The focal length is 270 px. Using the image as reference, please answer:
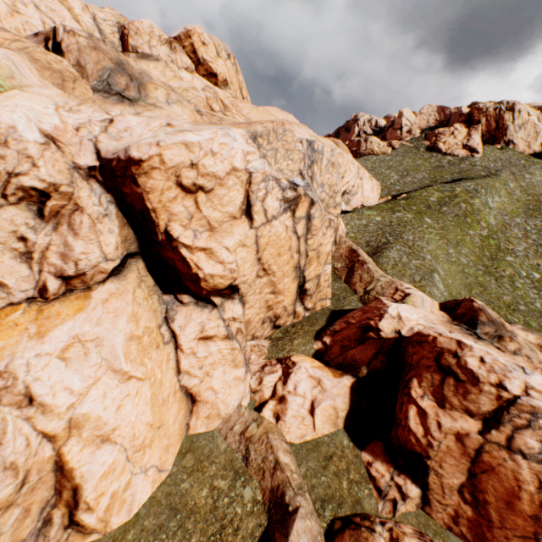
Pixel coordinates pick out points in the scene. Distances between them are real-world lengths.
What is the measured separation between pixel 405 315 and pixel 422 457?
995cm

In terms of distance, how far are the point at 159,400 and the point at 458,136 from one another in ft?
293

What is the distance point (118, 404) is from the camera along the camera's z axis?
1214 cm

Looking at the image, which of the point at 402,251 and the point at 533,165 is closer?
the point at 402,251

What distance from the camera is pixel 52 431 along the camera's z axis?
34.6 ft

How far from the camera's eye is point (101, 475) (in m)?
11.3

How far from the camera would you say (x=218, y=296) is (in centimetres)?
1706

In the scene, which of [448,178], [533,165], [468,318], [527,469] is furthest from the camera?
[533,165]

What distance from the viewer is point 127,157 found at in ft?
42.0

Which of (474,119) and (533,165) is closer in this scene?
(533,165)

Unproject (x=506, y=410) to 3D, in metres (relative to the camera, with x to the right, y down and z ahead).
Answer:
(11.52, 6.83, 13.28)

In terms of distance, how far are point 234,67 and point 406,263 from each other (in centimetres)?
3603

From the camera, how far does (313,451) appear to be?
15.0 metres

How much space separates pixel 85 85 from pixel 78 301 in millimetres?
16094

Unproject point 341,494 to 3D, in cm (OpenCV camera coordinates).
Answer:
(347, 1099, 1330)

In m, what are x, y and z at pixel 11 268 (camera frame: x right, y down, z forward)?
(-12.14, -0.10, 12.68)

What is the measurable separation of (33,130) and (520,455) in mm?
26662

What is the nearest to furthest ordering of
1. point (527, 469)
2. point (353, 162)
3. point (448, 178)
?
point (527, 469), point (353, 162), point (448, 178)

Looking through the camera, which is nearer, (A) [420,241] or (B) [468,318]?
(B) [468,318]

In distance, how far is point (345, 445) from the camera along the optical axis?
15.4 meters

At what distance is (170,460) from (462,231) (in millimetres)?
44414

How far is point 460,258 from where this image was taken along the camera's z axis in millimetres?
34875

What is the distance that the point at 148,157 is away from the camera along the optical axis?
1272cm
